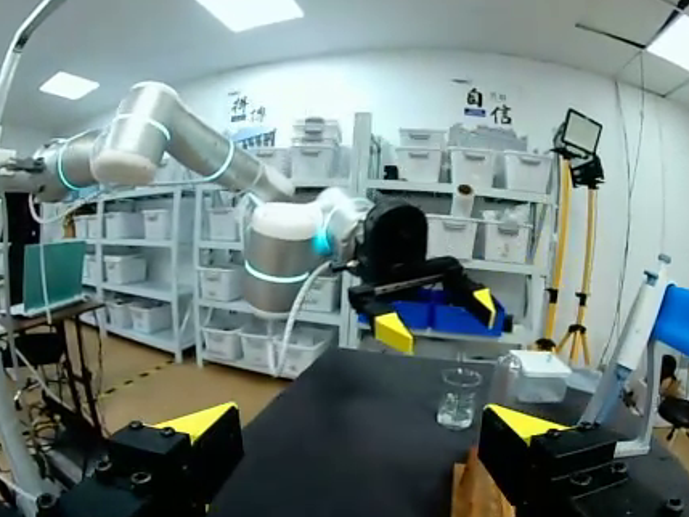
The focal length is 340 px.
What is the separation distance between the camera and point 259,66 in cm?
273.3

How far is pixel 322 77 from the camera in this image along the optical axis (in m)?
2.57

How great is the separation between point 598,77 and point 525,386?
2.84 metres

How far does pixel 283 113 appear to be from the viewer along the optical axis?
2674mm

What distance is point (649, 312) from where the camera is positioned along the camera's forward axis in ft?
0.89

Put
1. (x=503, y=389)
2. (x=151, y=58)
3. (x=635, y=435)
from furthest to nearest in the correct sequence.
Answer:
(x=151, y=58) → (x=503, y=389) → (x=635, y=435)

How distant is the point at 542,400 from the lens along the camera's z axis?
52.7 cm

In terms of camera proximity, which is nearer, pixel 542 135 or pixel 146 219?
pixel 542 135

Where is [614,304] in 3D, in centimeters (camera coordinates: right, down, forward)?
(205.7, 29.8, 197.1)

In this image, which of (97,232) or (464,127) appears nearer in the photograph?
(464,127)

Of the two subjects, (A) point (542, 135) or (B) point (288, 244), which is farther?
(A) point (542, 135)

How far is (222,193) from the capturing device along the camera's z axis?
272.8cm

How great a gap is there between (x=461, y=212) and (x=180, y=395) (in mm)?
2046

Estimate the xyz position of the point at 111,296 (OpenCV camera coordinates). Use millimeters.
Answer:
(-2441, 328, 2920)

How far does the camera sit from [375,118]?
2.46 meters

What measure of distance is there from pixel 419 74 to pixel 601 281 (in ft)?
6.94

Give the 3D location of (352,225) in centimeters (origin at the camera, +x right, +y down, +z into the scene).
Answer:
(1.1, -4.5, 46.0)

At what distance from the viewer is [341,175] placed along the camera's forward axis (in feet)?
7.49

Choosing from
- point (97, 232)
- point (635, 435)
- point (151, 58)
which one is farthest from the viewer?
point (97, 232)

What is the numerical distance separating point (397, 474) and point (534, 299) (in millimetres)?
2134

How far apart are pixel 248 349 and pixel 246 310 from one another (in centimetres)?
26.8

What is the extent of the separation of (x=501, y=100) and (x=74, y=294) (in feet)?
9.55

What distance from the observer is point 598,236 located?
2.01 meters
